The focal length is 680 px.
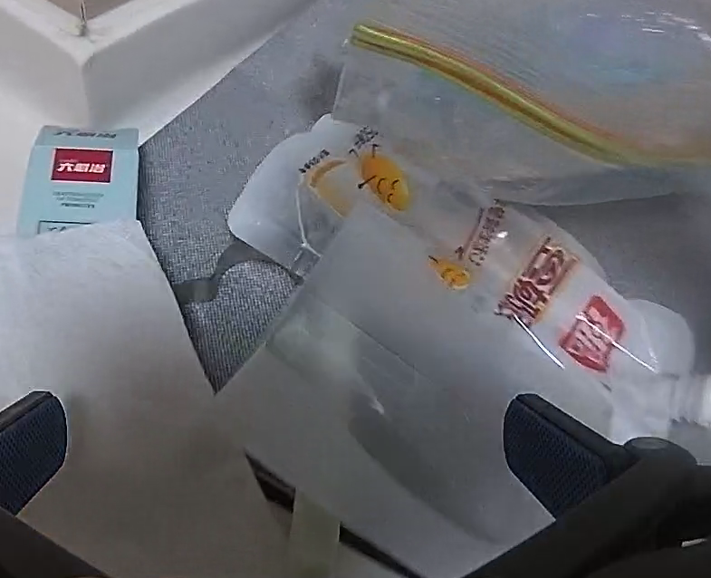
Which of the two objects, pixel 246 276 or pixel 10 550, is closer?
pixel 10 550

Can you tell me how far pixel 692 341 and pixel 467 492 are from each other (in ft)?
0.366

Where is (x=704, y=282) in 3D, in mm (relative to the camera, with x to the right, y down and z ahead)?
(146, -1, 264)

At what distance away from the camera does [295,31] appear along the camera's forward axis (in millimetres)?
320

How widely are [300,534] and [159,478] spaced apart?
4.0 cm

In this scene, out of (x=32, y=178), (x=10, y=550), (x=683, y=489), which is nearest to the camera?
(x=10, y=550)

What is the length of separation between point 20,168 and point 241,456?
6.89 inches

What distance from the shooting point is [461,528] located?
18.4cm

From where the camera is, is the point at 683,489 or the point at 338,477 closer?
the point at 683,489

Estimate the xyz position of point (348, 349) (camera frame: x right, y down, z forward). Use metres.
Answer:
(-0.002, 0.018, 0.202)

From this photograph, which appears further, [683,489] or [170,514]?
[170,514]

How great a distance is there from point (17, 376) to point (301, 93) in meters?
0.180

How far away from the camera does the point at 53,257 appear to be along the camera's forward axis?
187 millimetres

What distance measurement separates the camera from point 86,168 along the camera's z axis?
0.714 ft

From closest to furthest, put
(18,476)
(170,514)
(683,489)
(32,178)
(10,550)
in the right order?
(10,550) < (683,489) < (18,476) < (170,514) < (32,178)

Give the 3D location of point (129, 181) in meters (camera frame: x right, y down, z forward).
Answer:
(-0.074, -0.035, 0.217)

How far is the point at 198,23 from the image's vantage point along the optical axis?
29.2 cm

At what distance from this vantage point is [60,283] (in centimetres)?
18.4

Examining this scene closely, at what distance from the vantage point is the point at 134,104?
291 mm

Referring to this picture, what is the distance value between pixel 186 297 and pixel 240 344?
0.086ft

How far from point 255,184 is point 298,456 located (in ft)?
0.340

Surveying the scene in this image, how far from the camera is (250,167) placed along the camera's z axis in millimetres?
262

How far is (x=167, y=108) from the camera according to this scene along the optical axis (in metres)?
0.299
